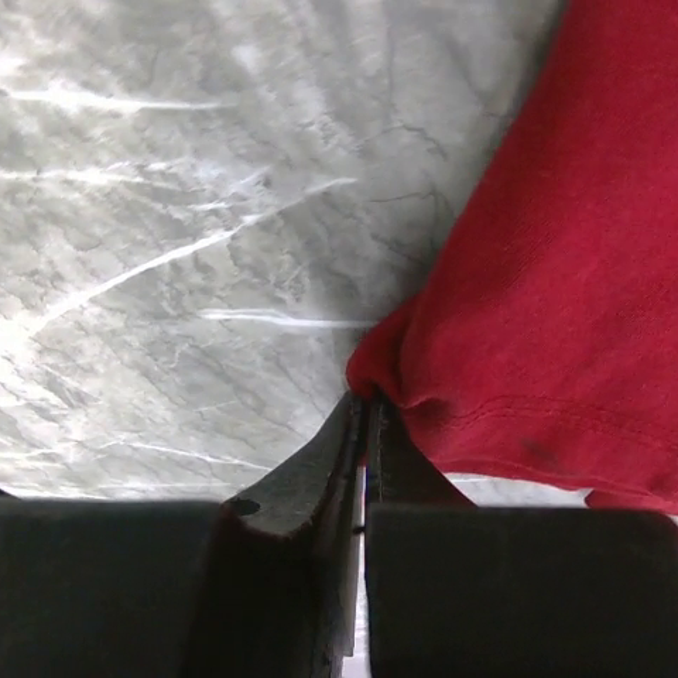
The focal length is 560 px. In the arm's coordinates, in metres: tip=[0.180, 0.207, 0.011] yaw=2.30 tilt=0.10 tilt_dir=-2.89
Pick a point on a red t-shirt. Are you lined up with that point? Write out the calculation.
Red t-shirt: pixel (613, 332)
Spot straight below the gripper: (368, 402)
Gap right in the picture ≈ 0.059 m
Gap up in the picture ≈ 0.025 m
Picture right, in the arm's axes = (cos(yaw), sin(yaw)) = (cos(2.30), sin(2.30)) = (-0.666, 0.746)
Picture up, in the arm's axes = (-sin(yaw), cos(yaw)) = (-0.746, -0.666)
Move = gap right × picture right + gap up × picture up = 0.059 × (-0.666, 0.746) + 0.025 × (-0.746, -0.666) = (-0.058, 0.027) m
New position = tip + move = (0.180, 0.207) + (-0.058, 0.027) = (0.122, 0.234) m
Length of the move = √((-0.058)² + 0.027²) = 0.064 m
Lined up (within 0.02 m)? 0.064 ≥ 0.02, so no
